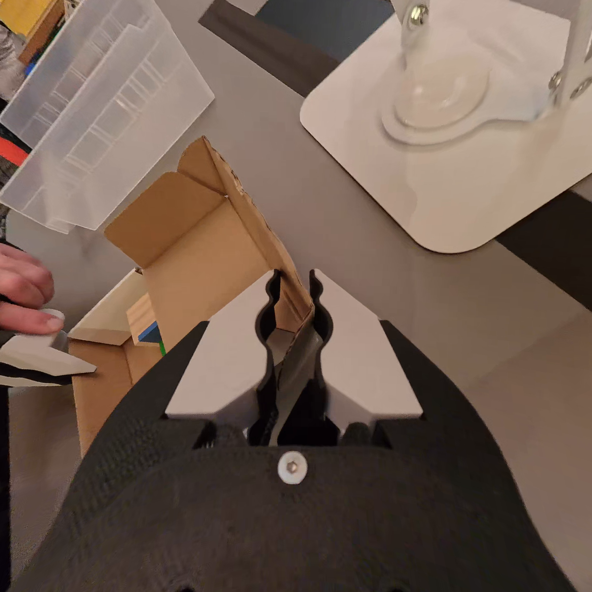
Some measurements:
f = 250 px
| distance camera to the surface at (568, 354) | 13.6 cm |
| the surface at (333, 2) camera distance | 28.2 cm |
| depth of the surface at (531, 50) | 17.5 cm |
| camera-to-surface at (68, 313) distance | 35.7 cm |
